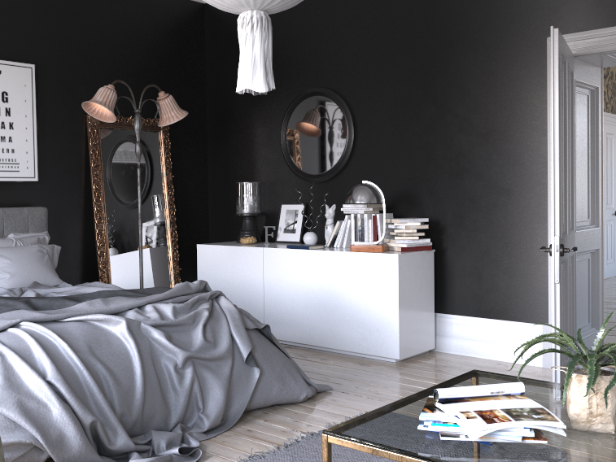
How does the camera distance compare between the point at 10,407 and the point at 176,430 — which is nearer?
the point at 10,407

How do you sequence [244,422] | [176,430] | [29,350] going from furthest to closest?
[244,422]
[176,430]
[29,350]

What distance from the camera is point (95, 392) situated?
3.65 metres

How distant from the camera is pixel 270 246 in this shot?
271 inches

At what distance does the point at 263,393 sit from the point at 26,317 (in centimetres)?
152

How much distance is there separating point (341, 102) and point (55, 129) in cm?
268

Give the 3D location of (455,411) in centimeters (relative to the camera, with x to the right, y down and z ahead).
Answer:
(46, 57, 231)

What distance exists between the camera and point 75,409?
3.50 meters

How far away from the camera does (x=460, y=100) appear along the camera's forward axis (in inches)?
238

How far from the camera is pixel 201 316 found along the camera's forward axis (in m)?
4.48

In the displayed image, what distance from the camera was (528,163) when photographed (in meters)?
5.70

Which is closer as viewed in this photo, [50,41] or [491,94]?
[491,94]

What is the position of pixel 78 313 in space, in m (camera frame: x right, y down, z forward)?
(-1.32, 0.48, 4.11)

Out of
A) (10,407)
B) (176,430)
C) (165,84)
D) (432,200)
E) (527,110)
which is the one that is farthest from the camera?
(165,84)

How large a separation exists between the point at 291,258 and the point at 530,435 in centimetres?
431

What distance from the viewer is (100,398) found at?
3.64 m

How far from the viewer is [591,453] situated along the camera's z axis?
7.33 ft

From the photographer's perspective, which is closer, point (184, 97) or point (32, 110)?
point (32, 110)

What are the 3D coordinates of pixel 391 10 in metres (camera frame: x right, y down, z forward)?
(0.74, -1.97, 6.43)

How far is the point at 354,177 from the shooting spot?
678cm

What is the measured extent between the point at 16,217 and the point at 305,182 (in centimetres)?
272

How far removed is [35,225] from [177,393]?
115 inches

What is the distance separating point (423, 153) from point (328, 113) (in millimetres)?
1108
